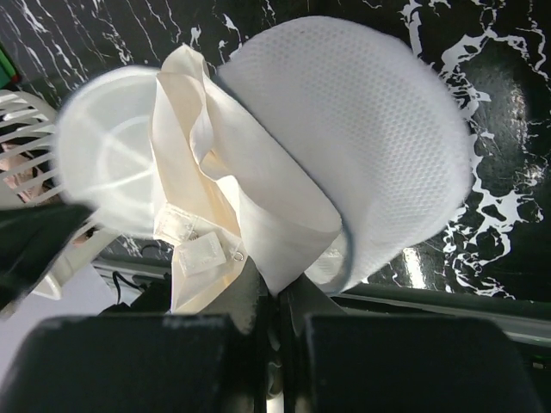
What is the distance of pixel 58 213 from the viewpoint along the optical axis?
281 millimetres

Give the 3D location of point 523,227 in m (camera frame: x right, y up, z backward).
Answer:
(0.180, -0.013, -0.245)

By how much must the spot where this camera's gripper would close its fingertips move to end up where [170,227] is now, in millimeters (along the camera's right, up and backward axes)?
(-51, 11, -15)

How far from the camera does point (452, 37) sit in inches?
7.98

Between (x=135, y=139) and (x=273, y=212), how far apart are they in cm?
22.1

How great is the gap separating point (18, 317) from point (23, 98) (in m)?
0.53

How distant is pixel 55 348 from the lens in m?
0.03

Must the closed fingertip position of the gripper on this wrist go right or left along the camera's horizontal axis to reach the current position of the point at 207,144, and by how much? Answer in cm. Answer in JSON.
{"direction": "left", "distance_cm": 2.6}

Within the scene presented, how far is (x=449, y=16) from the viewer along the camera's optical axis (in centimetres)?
19.8

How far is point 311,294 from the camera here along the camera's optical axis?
91mm

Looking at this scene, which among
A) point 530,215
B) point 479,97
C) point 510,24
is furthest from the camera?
point 530,215

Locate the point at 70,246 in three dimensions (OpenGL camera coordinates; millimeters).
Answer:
(-297, -52, -475)

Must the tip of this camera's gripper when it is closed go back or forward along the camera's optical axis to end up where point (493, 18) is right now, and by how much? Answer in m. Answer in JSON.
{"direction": "forward", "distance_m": 0.039}

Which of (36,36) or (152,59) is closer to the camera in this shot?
(152,59)

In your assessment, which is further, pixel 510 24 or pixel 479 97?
pixel 479 97

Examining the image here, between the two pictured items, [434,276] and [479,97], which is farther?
[434,276]

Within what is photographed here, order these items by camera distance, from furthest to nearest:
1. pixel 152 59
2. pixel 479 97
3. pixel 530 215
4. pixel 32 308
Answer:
pixel 32 308 > pixel 152 59 > pixel 530 215 > pixel 479 97

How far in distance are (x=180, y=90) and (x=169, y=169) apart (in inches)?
1.46

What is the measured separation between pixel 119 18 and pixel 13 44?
24.6 cm

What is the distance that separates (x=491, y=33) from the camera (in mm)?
192

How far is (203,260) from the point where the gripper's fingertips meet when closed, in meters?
0.04

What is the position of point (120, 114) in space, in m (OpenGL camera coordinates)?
(-0.129, 0.078, -0.272)

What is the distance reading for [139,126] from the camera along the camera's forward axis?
0.28 m

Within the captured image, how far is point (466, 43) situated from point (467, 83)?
0.078ft

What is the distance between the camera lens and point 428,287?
326 millimetres

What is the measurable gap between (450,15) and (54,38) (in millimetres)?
443

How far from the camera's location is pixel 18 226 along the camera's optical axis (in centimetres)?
26.1
